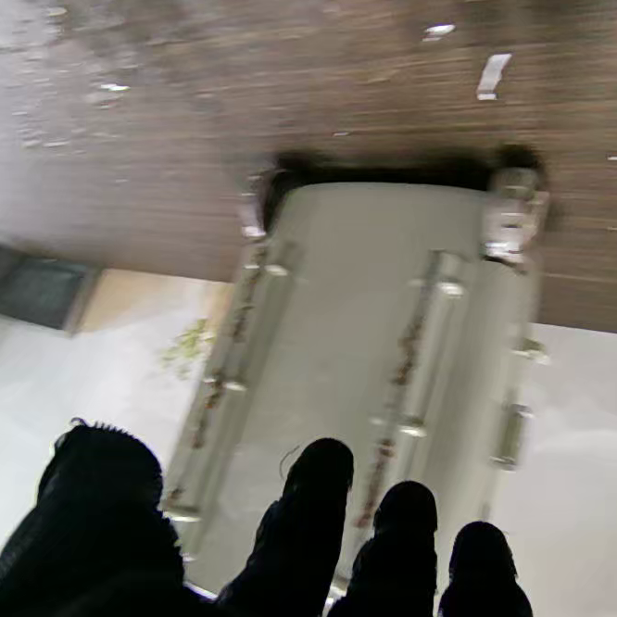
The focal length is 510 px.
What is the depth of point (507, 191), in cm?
25.5
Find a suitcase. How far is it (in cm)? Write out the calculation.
Location: (374, 347)
Edges: (206, 368), (517, 392)
Apparent span = √((517 - 206)² + (392 - 368)²) = 312 px
Real span ≈ 17.2 cm
Depth = focal length · real span / apparent span = 510 · 17.2 / 312 = 28.1 cm
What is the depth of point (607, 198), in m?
0.284
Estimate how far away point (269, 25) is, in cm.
24.3
